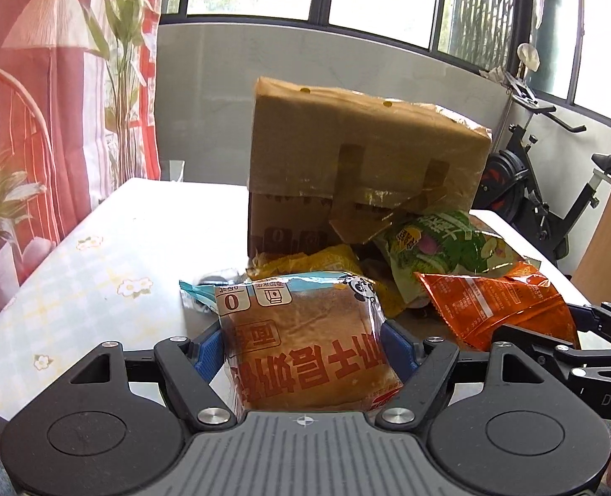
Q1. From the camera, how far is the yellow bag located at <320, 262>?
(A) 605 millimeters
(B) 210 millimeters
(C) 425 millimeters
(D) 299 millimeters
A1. (D)

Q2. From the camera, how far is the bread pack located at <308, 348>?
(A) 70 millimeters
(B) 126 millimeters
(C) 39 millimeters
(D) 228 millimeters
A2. (B)

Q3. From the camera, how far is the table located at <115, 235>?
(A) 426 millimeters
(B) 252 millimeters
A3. (A)

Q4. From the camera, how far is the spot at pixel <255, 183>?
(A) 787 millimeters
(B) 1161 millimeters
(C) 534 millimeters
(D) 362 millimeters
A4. (D)

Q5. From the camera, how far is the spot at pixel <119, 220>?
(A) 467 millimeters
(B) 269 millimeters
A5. (A)

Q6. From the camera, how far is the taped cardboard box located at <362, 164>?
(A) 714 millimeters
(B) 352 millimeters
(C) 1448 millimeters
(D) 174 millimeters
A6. (B)

